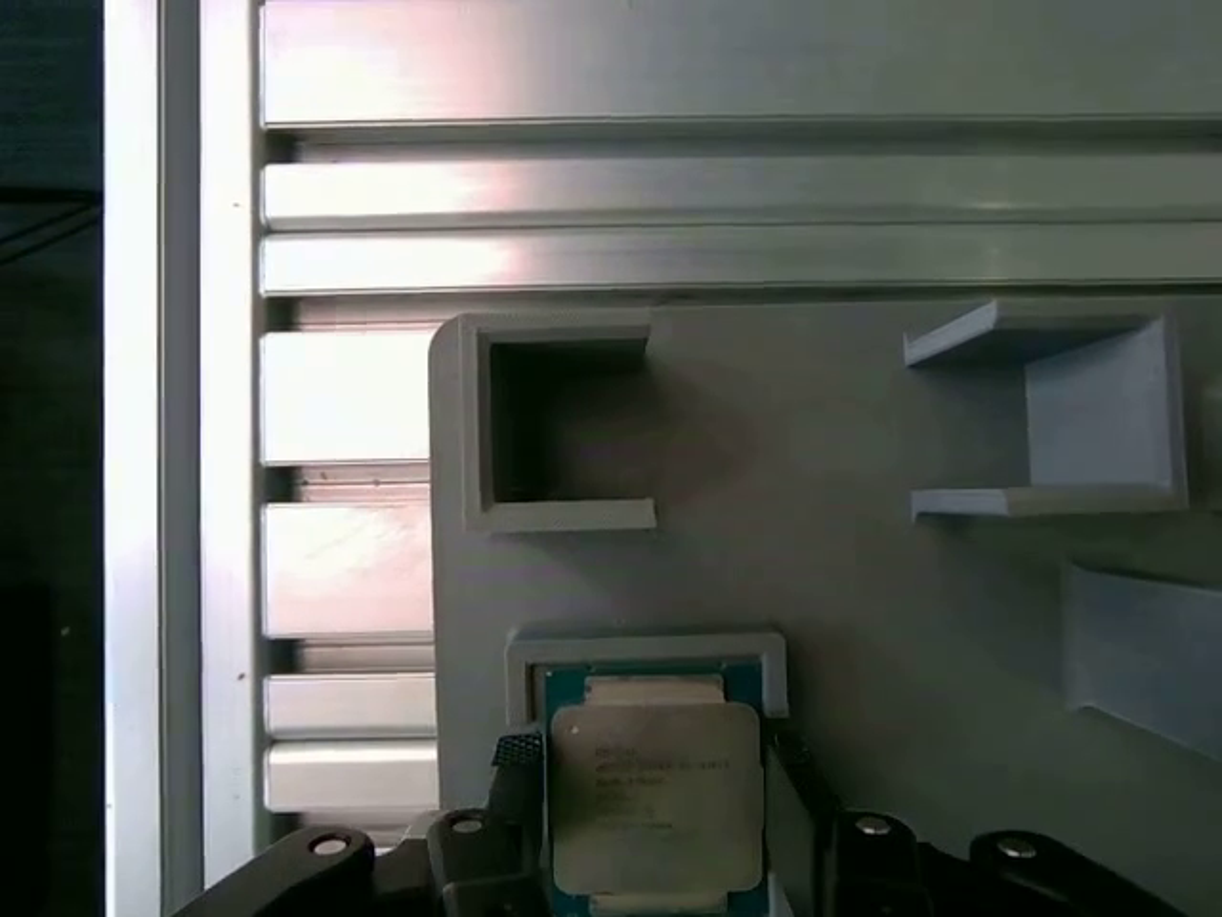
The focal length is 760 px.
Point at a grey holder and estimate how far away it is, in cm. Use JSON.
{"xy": [1100, 371], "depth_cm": 14.5}
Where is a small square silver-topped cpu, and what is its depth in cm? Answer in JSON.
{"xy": [655, 797], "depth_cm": 15.2}
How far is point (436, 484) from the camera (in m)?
0.170
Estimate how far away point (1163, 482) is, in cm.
13.1
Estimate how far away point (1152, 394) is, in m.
0.133
